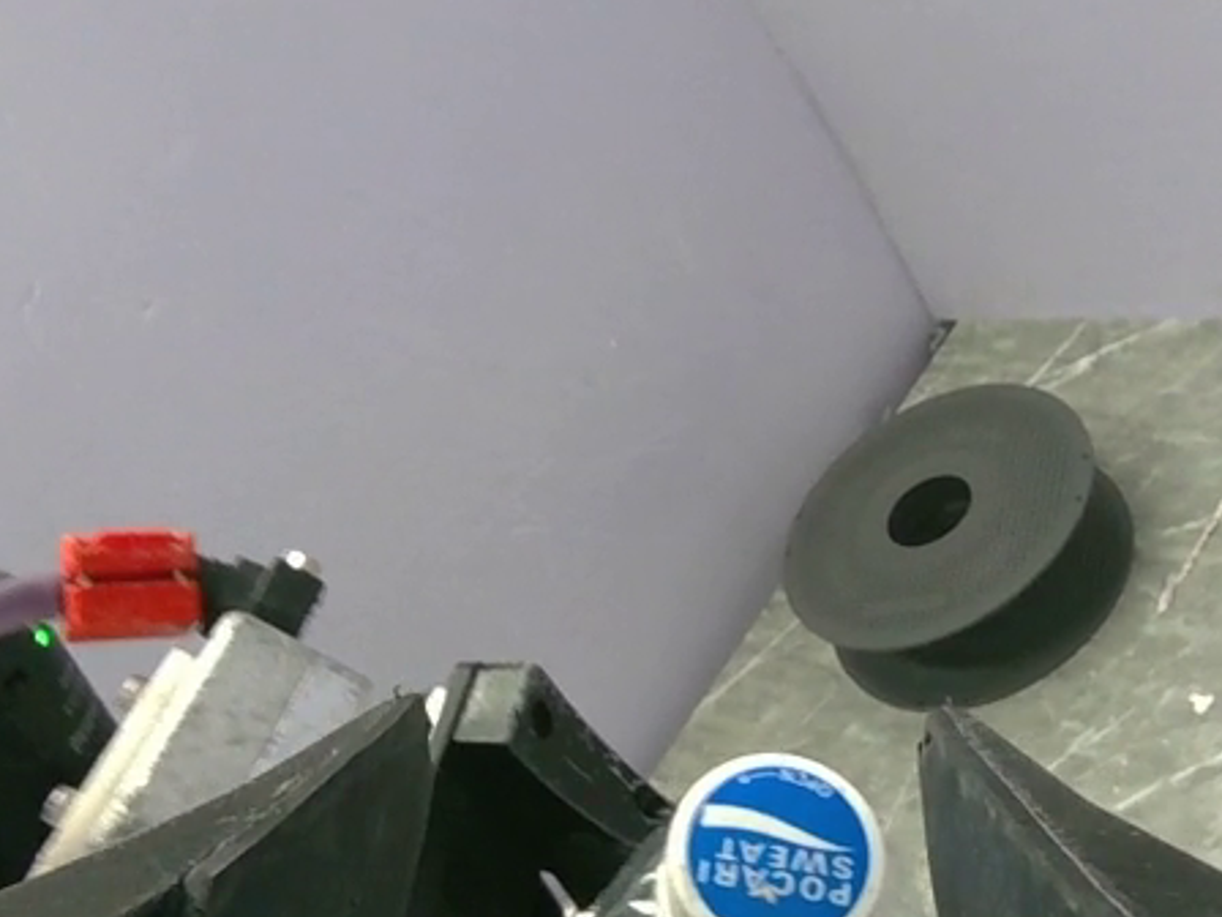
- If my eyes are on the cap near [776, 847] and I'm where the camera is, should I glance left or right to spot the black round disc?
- Right.
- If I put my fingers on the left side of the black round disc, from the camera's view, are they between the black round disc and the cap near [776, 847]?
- Yes.
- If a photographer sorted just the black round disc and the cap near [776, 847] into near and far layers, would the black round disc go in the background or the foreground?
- The background.
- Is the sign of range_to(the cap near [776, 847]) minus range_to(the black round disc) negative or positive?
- Negative.
